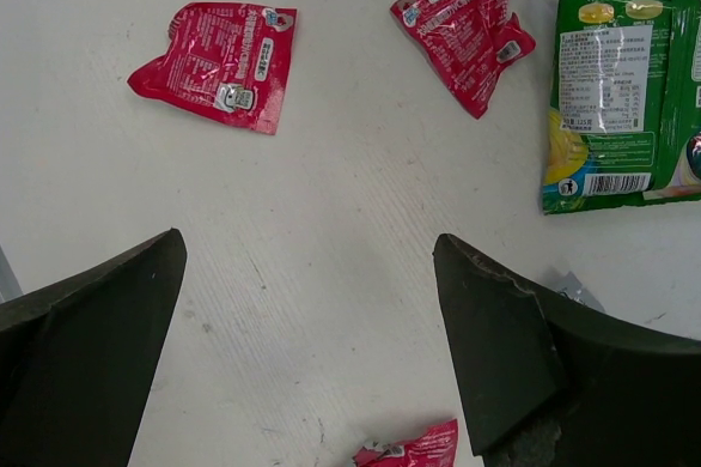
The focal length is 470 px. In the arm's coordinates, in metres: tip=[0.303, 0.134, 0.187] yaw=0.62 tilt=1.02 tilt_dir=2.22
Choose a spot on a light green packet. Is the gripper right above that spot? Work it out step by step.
Light green packet: at (629, 114)
Spot straight below the gripper: (330, 250)
Error right in the picture ≈ 0.177 m
Error up in the picture ≈ 0.079 m
Picture right, in the arm's axes = (cos(yaw), sin(yaw)) = (cos(0.62), sin(0.62)) = (0.814, 0.581)
Picture up, in the arm's axes = (-sin(yaw), cos(yaw)) = (-0.581, 0.814)
Move = error right × picture right + error up × picture up = 0.177 × (0.814, 0.581) + 0.079 × (-0.581, 0.814) = (0.098, 0.167) m
Target = tip + move = (0.303, 0.134) + (0.098, 0.167) = (0.401, 0.301) m
Length of the move = √(0.098² + 0.167²) = 0.194 m
Lined up (within 0.02 m)? 0.194 ≥ 0.02, so no
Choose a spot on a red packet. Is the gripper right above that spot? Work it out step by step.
Red packet: at (225, 65)
Spot straight below the gripper: (330, 250)
Error right in the picture ≈ -0.075 m
Error up in the picture ≈ 0.129 m
Picture right, in the arm's axes = (cos(yaw), sin(yaw)) = (cos(0.62), sin(0.62)) = (0.814, 0.581)
Picture up, in the arm's axes = (-sin(yaw), cos(yaw)) = (-0.581, 0.814)
Move = error right × picture right + error up × picture up = -0.075 × (0.814, 0.581) + 0.129 × (-0.581, 0.814) = (-0.136, 0.061) m
Target = tip + move = (0.303, 0.134) + (-0.136, 0.061) = (0.167, 0.195) m
Length of the move = √((-0.136)² + 0.061²) = 0.149 m
Lined up (within 0.02 m)? 0.149 ≥ 0.02, so no
